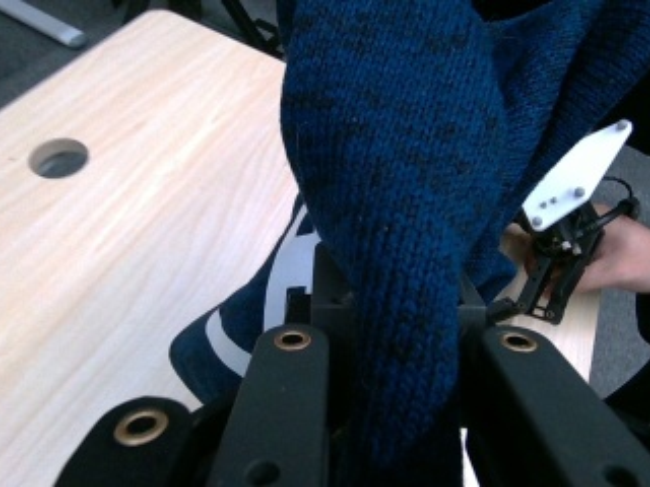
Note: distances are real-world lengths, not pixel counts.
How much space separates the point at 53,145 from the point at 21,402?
0.24 m

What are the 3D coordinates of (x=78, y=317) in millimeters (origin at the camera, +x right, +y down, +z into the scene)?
(-188, 57, 339)

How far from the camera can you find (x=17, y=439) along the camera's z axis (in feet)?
0.96

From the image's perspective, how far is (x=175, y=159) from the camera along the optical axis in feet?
1.42

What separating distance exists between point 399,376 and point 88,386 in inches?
12.31

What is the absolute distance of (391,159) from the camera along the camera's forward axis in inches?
3.13

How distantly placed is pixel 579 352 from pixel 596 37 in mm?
349

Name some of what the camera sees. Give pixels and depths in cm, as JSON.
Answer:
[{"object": "knit", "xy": [397, 183], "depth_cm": 7.8}]

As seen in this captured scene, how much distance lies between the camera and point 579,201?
0.961 feet

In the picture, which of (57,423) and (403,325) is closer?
(403,325)

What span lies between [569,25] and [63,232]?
392mm

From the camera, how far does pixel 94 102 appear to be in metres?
0.46

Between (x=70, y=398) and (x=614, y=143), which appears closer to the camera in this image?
(x=614, y=143)

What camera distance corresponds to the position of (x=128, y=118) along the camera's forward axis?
17.75 inches

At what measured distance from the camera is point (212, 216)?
0.41 meters

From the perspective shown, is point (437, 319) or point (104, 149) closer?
point (437, 319)

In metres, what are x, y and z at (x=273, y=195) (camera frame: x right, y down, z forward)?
(-0.049, -0.046, 0.426)

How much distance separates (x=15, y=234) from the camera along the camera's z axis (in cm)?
36.8
